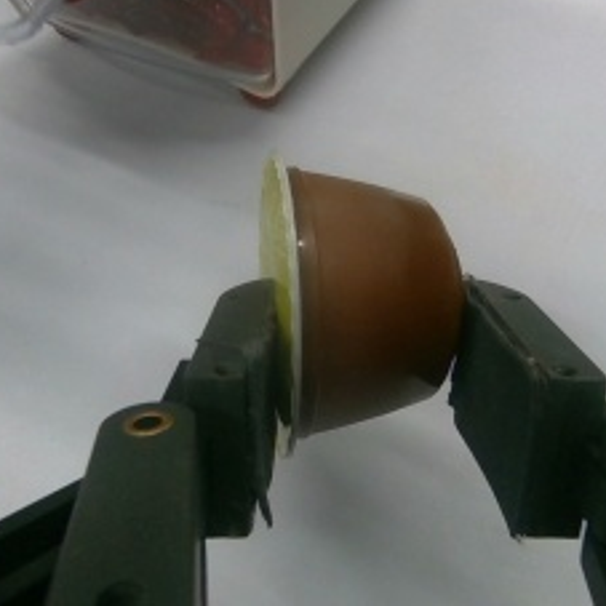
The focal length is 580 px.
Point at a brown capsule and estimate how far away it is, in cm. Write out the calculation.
Pixel: (369, 316)
Opposite edges: (354, 181), (374, 415)
Apparent span = √((374 - 354)² + (415 - 181)²) = 235 px
Real span ≈ 3.8 cm
Depth = focal length · real span / apparent span = 580 · 3.8 / 235 = 9.4 cm
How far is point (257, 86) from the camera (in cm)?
19.8
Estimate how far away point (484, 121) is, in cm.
21.7
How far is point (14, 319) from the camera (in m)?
0.17
